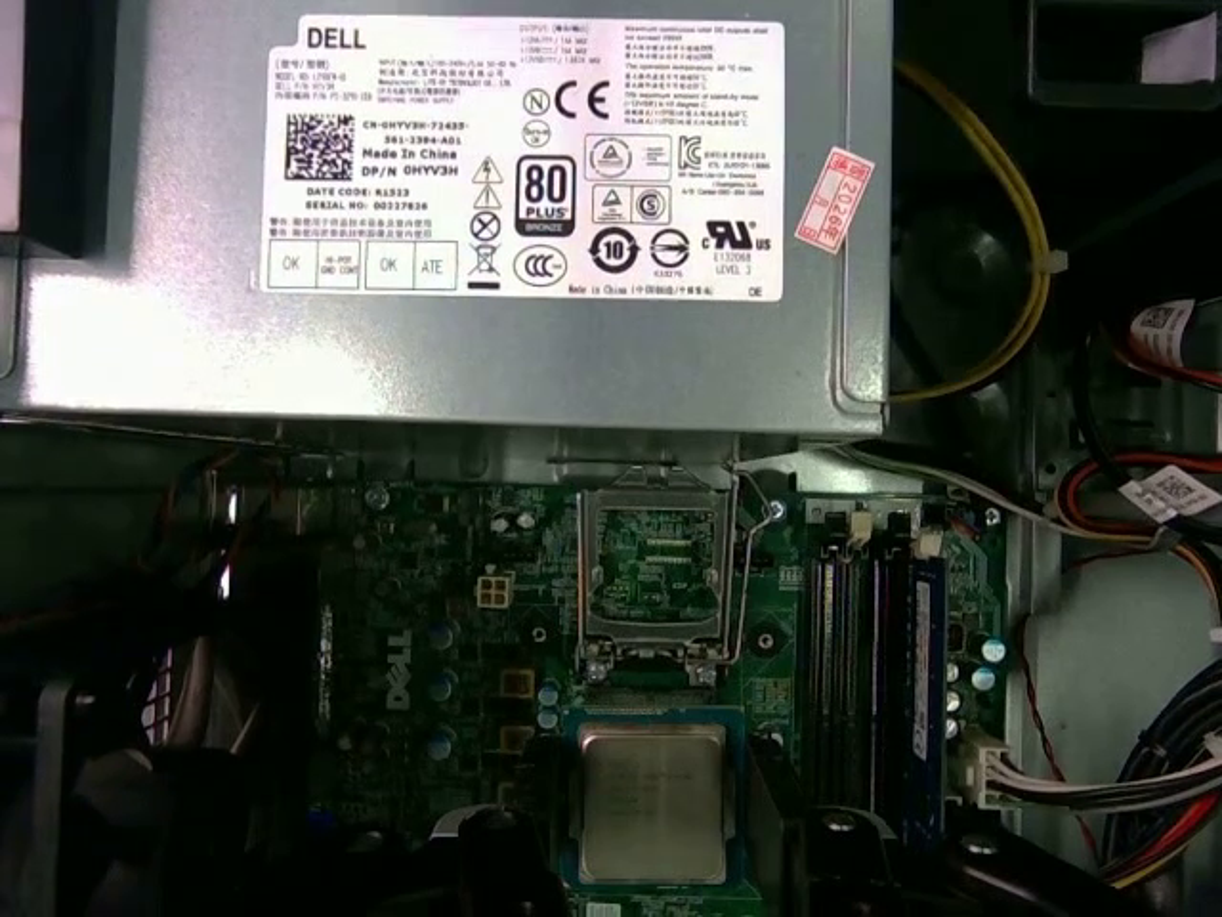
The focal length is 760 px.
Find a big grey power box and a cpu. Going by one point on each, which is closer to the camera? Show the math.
Big grey power box: at (459, 213), depth ≈ 11.2 cm
Cpu: at (653, 801), depth ≈ 15.0 cm
Depths: 11.2 < 15.0
Answer: big grey power box
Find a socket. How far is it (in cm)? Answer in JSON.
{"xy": [661, 583], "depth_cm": 25.2}
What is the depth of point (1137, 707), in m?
0.262
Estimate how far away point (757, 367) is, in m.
0.112
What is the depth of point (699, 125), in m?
0.112
